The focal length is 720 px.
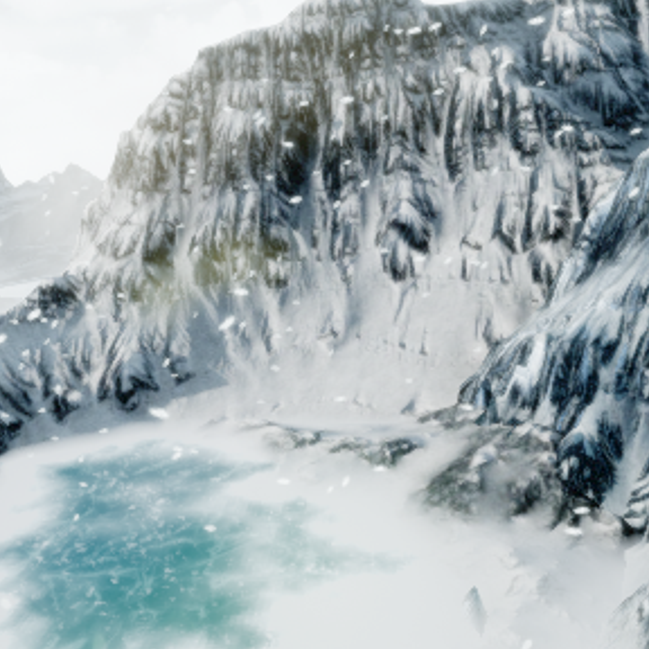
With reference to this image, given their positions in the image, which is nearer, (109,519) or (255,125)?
(109,519)

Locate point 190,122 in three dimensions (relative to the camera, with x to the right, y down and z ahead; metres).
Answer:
(-2.11, -3.05, 10.91)

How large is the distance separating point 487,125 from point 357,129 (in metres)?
1.74

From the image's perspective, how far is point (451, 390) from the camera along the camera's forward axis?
25.9ft

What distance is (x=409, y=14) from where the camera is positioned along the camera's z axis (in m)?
11.4

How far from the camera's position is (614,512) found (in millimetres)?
5296

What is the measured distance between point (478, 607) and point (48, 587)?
3.09m

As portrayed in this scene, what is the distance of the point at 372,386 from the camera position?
26.8ft

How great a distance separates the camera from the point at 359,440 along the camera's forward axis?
22.2 feet

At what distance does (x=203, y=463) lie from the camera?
7133mm

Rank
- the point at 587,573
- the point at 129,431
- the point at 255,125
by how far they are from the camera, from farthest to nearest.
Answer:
1. the point at 255,125
2. the point at 129,431
3. the point at 587,573

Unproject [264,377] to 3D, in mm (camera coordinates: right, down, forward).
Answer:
(-768, 646, 8588)

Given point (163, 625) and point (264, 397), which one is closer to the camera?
point (163, 625)

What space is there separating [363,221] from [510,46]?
364cm

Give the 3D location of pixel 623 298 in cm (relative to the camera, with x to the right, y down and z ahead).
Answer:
(248, -20, 682)

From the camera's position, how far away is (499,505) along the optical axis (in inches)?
214

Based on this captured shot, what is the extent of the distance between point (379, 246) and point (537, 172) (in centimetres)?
213

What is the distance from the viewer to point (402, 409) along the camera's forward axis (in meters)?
7.74

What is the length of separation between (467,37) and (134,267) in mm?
6049

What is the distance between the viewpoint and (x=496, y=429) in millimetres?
6271

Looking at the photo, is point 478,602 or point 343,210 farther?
point 343,210

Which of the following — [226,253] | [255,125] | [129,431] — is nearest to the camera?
[129,431]

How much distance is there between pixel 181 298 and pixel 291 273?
1.51m
